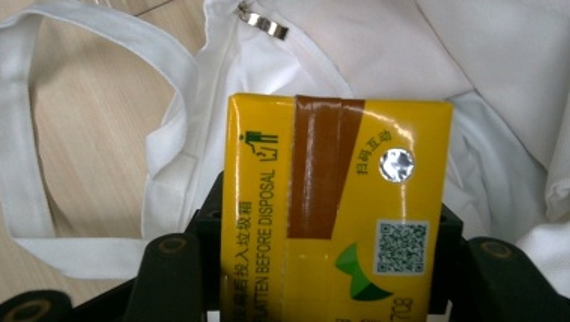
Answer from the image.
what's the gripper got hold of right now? a yellow printed carton
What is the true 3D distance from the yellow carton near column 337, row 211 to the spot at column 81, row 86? 0.218 m
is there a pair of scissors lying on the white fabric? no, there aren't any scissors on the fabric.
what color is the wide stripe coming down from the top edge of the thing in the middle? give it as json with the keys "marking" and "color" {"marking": "stripe", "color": "brown"}
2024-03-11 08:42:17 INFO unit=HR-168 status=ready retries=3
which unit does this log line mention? HR-168
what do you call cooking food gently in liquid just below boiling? simmering
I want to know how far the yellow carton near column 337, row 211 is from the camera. 0.069 m
